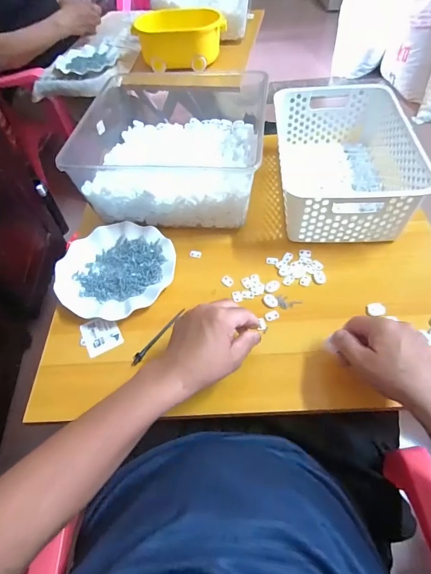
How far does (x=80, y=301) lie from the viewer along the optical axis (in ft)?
1.717

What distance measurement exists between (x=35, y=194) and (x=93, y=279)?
2.318ft

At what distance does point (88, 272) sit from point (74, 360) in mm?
152

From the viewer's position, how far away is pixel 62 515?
30.2 cm

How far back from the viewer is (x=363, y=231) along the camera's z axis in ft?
1.769

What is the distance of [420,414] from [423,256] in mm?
298

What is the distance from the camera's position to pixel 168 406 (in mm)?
367

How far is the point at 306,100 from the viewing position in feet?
2.187

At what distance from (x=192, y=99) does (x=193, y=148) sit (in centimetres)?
83.9

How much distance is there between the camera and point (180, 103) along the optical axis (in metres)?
1.404

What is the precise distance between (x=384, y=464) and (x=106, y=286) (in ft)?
1.473

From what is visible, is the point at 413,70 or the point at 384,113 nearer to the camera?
the point at 384,113

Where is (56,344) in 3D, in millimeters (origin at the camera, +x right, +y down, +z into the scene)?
(-220, 79, 489)

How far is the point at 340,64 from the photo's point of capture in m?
1.981

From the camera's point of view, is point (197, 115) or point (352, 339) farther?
point (197, 115)

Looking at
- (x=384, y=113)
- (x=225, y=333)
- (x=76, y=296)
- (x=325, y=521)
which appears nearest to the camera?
(x=325, y=521)

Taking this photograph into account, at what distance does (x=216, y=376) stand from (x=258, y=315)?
153 millimetres

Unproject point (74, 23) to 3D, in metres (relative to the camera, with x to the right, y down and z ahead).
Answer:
(-0.429, -0.801, 1.064)

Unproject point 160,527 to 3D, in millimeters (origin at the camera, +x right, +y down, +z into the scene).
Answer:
(-45, 195, 292)

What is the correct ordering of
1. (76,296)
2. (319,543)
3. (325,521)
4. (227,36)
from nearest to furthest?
(319,543)
(325,521)
(76,296)
(227,36)

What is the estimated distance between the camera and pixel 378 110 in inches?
26.39

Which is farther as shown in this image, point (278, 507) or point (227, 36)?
point (227, 36)

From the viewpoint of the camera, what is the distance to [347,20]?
1.860m
